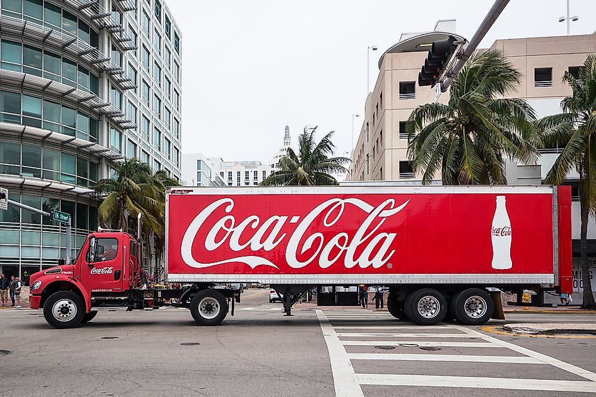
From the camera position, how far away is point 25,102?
3566 cm

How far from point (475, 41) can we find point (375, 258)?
26.1 ft

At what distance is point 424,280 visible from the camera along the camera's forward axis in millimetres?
15945

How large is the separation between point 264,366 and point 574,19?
4384cm

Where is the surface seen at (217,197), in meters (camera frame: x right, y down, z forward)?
(-2.30, -0.02, 16.16)

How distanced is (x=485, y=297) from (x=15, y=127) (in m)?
29.6

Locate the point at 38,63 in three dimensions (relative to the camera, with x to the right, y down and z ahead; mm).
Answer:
(-16513, -8569, 36031)

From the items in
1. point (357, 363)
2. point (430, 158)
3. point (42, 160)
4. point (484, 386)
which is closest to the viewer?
point (484, 386)

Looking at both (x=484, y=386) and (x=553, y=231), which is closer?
(x=484, y=386)

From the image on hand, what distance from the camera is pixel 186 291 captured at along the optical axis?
1634 centimetres

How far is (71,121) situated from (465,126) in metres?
26.7

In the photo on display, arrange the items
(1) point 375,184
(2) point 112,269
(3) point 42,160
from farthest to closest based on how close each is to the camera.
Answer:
(3) point 42,160
(1) point 375,184
(2) point 112,269

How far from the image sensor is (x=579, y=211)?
98.4ft

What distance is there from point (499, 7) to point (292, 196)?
29.1 feet

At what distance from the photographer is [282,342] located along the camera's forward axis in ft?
41.7

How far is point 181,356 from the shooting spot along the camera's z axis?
1071 cm

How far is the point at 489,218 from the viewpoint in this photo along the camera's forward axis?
16.1m

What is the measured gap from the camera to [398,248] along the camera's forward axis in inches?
630

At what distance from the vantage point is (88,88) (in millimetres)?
39812

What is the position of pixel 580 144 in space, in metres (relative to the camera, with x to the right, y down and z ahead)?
(12.64, -2.42, 25.31)

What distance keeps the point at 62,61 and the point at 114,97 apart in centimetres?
697

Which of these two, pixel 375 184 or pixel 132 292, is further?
pixel 375 184

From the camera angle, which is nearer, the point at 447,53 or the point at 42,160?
the point at 447,53
